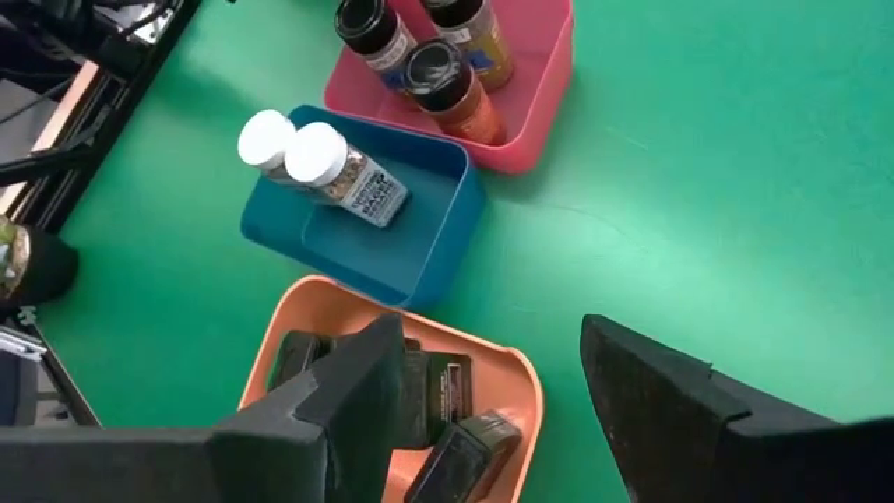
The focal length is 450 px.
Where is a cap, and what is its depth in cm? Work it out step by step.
Location: (317, 144)
Edges: (301, 181), (329, 126)
Span in the image = √((329 - 301)² + (181 - 126)²) = 62 px
Real span ≈ 4.4 cm
Depth = focal length · real span / span in the image = 450 · 4.4 / 62 = 31.9 cm
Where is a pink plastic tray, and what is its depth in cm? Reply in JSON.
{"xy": [541, 41], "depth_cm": 36.9}
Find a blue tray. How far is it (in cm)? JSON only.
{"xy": [396, 263], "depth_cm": 39.7}
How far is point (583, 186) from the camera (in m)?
0.353
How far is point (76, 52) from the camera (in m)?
0.546
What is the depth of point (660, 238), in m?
0.324
